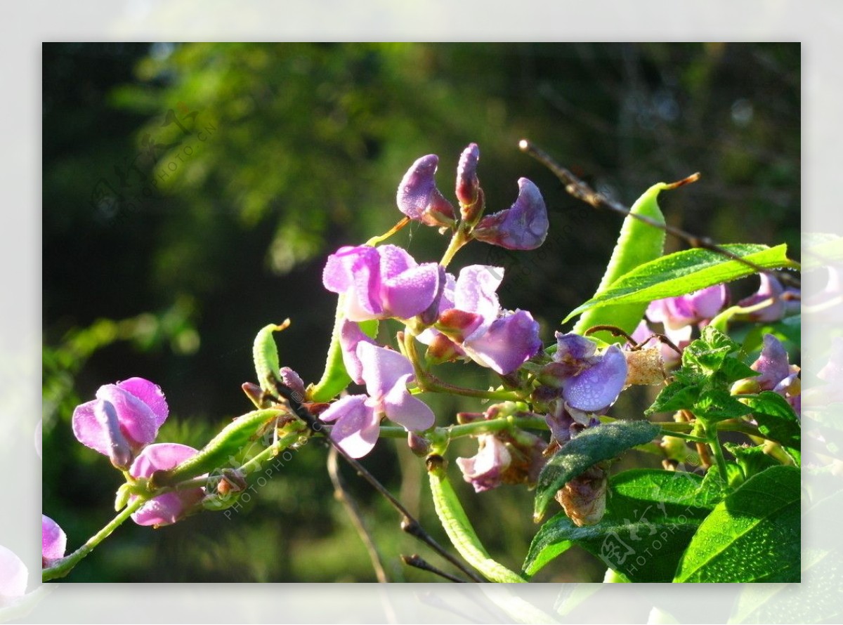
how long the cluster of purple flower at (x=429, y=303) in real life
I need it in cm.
9
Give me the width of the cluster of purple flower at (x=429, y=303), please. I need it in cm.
6
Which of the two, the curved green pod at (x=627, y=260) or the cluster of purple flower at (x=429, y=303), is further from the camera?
curved green pod
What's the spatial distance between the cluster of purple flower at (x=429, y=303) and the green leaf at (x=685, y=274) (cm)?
8
